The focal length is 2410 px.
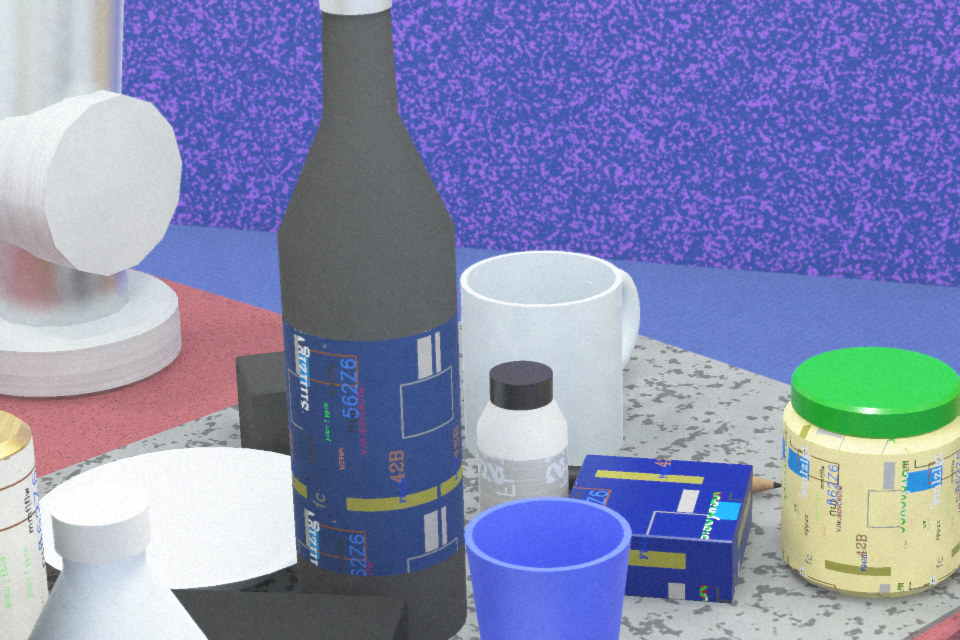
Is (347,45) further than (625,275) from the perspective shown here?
No

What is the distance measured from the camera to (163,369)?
139.1cm

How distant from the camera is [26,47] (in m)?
1.315

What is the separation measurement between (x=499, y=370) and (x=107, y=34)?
1.118ft

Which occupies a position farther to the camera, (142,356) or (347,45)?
(142,356)

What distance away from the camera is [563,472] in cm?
114.6

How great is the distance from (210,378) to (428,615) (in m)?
0.354

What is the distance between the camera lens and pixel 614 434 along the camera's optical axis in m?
1.256

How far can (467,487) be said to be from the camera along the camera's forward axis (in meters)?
1.226

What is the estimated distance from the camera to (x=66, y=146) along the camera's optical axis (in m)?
1.304

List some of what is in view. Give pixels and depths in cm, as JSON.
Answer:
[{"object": "mug", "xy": [552, 338], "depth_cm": 121.4}, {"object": "bottle", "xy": [521, 437], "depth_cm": 112.8}]

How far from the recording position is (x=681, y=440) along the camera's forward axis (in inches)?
50.14

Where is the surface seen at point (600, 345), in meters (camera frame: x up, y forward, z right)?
(-0.013, 1.227, 0.061)

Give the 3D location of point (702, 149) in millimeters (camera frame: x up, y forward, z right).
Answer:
(248, 3514, 324)

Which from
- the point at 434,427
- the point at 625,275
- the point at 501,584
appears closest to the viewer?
the point at 501,584

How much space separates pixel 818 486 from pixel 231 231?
9.056 feet

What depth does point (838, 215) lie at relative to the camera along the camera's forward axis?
3487mm

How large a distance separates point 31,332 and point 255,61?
236.1cm
